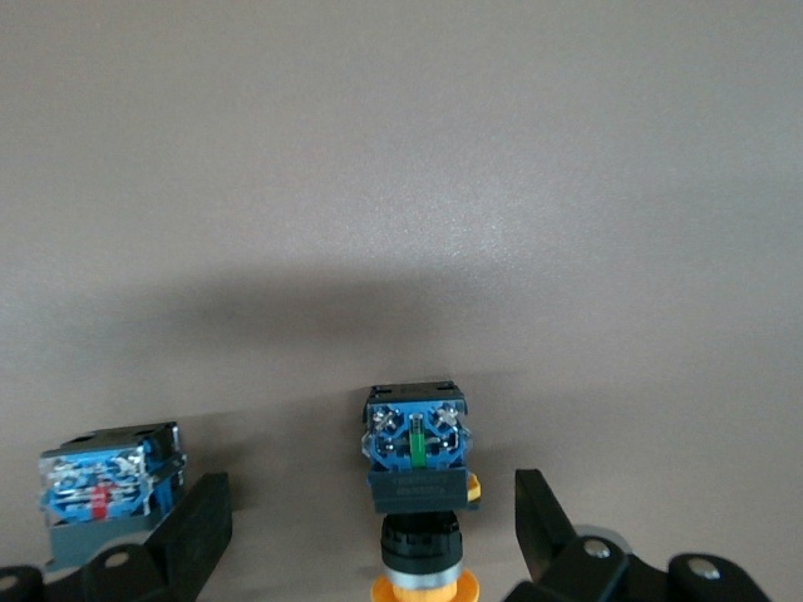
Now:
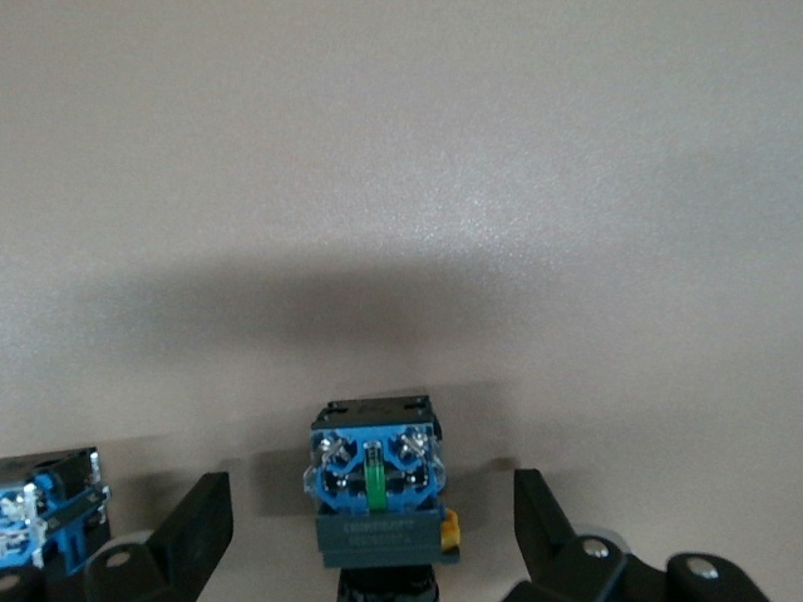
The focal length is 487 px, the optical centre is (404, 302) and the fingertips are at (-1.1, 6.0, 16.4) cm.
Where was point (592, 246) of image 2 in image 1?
[584, 264]
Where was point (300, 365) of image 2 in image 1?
[348, 356]
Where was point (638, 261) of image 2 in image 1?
[619, 276]
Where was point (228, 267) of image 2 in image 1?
[288, 275]
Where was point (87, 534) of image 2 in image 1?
[173, 492]
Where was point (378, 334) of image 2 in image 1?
[412, 331]
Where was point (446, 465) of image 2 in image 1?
[472, 433]
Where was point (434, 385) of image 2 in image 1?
[457, 373]
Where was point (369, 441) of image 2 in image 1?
[414, 413]
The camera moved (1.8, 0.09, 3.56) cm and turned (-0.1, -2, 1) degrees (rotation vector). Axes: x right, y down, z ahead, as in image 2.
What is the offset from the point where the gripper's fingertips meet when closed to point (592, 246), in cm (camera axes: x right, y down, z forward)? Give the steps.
Match in image 1: (584, 264)
Lens distortion: small
Without the rotation = (584, 264) rotated by (0.1, 2, -1) degrees = (603, 259)
Shift in y = 259 - 246 = 13 px
Pixels from centre = 259 - 302 = -43 px
Depth = (focal length × move down - pixels from centre × move ahead) / shift = (487 × 0.09 - (-43) × 3.56) / 13 = (43.83 - (-153.08)) / 13 = 196.91 / 13 = 15.1 cm
Right of the camera = (x - centre x) × depth / focal length = (592 - 404) × 15.1 / 487 = 5.8 cm
Down from the camera = (y - centre y) × depth / focal length = (246 - 302) × 15.1 / 487 = -1.7 cm
Offset = (right, down, depth) - fingertips = (5.8, -1.7, 15.1) - (-1.1, 6.0, 16.4) = (6.9, -7.7, -1.3) cm
Between the fingers? no
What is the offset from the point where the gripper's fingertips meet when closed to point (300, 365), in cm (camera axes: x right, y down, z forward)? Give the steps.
Match in image 1: (348, 356)
Lens distortion: small
Without the rotation = (348, 356) rotated by (0.1, 2, -1) degrees = (366, 356)
Shift in x = 366 - 300 = 66 px
Pixels from centre = 366 - 404 = -38 px
Depth = (focal length × move right - pixels from centre × move ahead) / shift = (487 × 1.8 - (-38) × 3.56) / 66 = (876.6 - (-135.28)) / 66 = 1011.88 / 66 = 15.3 cm
Right of the camera = (x - centre x) × depth / focal length = (300 - 404) × 15.3 / 487 = -3.3 cm
Down from the camera = (y - centre y) × depth / focal length = (365 - 302) × 15.3 / 487 = 2.0 cm
Offset = (right, down, depth) - fingertips = (-3.3, 2.0, 15.3) - (-1.1, 6.0, 16.4) = (-2.2, -4.0, -1.1) cm
Between the fingers? no
